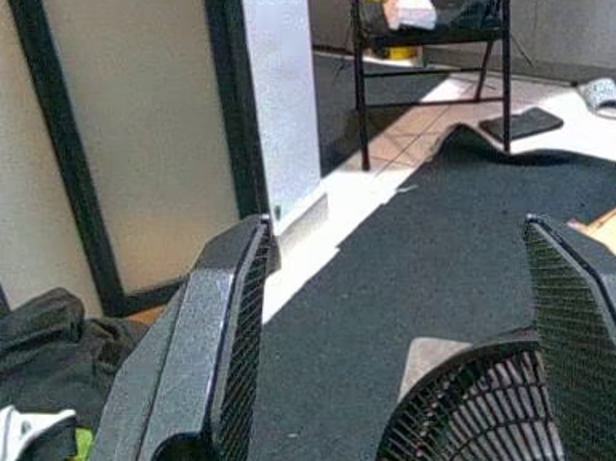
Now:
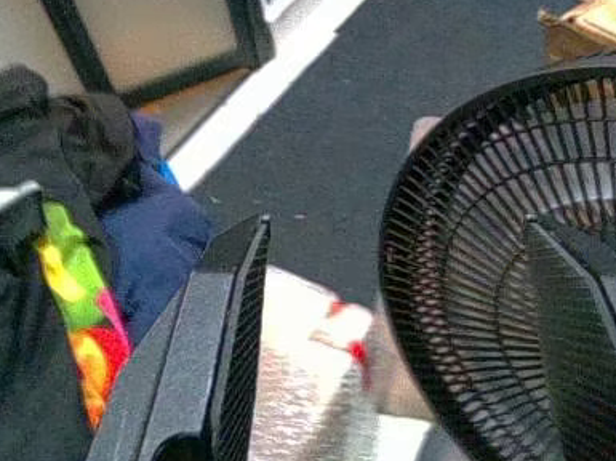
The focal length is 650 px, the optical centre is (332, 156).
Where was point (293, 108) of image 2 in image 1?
[294, 320]
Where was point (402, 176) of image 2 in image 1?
[394, 419]
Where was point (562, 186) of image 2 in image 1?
[536, 442]
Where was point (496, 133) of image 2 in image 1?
[478, 388]
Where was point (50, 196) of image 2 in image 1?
[82, 422]
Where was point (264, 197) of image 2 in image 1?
[260, 412]
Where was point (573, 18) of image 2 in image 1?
hidden
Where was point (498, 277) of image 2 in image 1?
out of view
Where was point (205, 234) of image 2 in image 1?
out of view
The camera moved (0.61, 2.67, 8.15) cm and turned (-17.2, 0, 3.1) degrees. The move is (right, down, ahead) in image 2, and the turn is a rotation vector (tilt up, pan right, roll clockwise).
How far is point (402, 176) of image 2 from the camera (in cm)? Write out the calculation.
In image 1: (394, 419)
Lens distortion: small
With the camera's turn undone = (394, 419) rotated by (17.2, 0, -3.1) degrees = (398, 208)
Disparity in y = 208 - 176 = 32 px
Pixels from centre = 208 - 156 = 52 px
Depth = (focal length · move down - pixels from centre · move ahead) / disparity = (650 · 2.67 - 52 · 8.15) / 32 = (1735.5 - 423.8) / 32 = 1311.7 / 32 = 41.0 cm
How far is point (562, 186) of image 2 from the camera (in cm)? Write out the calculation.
In image 1: (536, 442)
Lens distortion: small
With the camera's turn undone = (536, 442) rotated by (17.2, 0, -3.1) degrees = (529, 220)
Disparity in y = 220 - 186 = 34 px
Pixels from centre = 220 - 156 = 64 px
Depth = (focal length · move down - pixels from centre · move ahead) / disparity = (650 · 2.67 - 64 · 8.15) / 34 = (1735.5 - 521.6) / 34 = 1213.9 / 34 = 35.7 cm
